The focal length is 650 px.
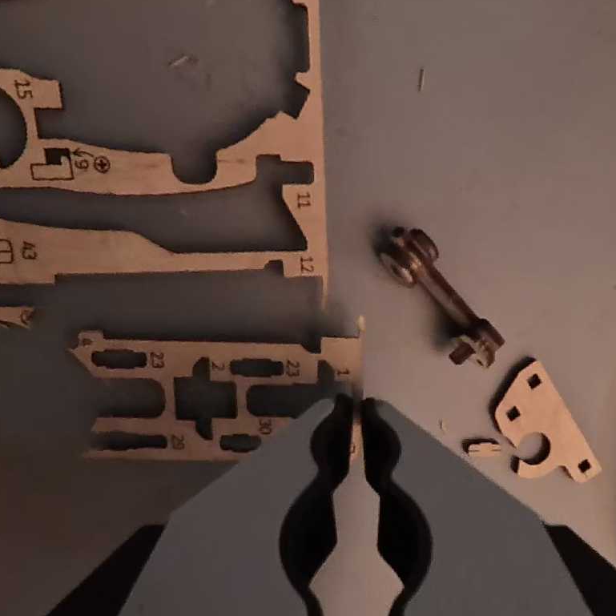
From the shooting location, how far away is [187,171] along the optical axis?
0.512 ft

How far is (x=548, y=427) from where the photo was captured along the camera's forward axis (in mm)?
164

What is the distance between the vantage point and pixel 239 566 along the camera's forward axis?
0.273 feet

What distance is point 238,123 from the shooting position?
15.6 cm

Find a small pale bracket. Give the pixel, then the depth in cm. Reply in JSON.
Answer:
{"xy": [545, 424], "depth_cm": 16.4}

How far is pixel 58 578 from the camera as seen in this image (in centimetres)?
15.8

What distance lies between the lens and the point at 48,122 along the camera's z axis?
0.153 m

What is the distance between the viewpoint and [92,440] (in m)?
0.157
